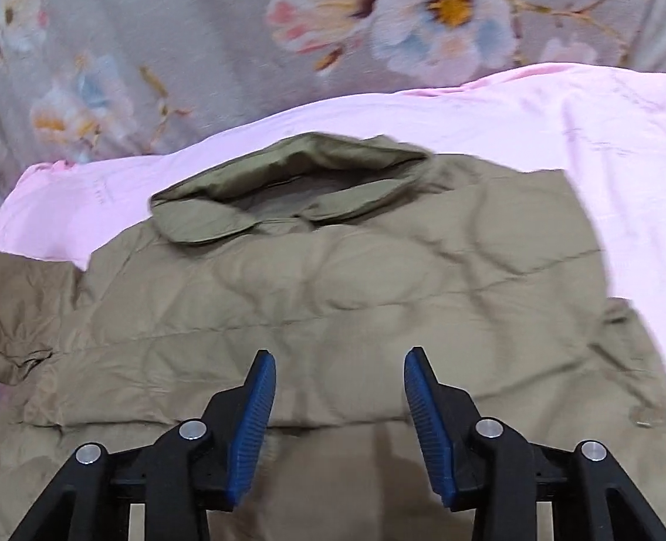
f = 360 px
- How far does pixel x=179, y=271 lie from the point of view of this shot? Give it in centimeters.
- 26.0 cm
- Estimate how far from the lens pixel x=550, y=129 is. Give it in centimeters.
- 36.2 cm
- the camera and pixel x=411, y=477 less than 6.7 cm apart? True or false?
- false
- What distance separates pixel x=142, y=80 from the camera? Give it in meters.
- 0.473 m
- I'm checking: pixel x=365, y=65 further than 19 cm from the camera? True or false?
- true
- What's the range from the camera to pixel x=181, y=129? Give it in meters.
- 0.556 m
